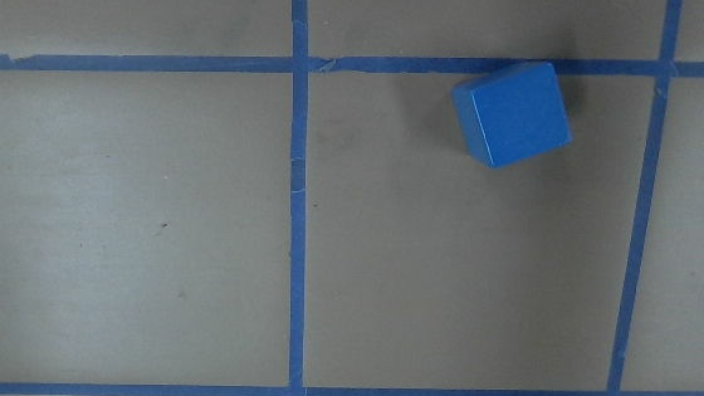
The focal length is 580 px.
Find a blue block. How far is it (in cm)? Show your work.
Pixel: (512, 117)
Opposite edges: (462, 131), (561, 98)
Apparent size = √((561 − 462)² + (131 − 98)²) = 104 px
Physical size ≈ 6.2 cm
Distance = focal length × physical size / apparent size = 580 × 6.2 / 104 = 34.6 cm
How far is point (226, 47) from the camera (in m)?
0.380
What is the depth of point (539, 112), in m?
0.338
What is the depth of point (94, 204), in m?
0.407
